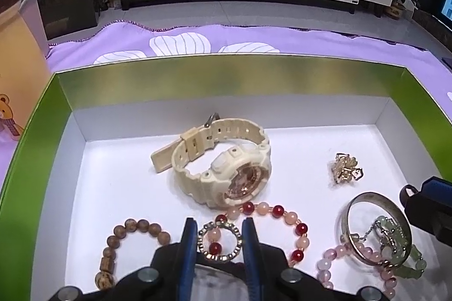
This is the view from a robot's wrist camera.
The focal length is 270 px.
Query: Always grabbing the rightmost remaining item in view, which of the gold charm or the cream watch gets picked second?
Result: The cream watch
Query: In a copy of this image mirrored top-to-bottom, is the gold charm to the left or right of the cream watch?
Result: Right
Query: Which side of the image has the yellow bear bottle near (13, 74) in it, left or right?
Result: Left
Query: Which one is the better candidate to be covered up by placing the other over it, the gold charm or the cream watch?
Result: The gold charm
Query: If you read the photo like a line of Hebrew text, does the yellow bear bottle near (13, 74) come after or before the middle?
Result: After
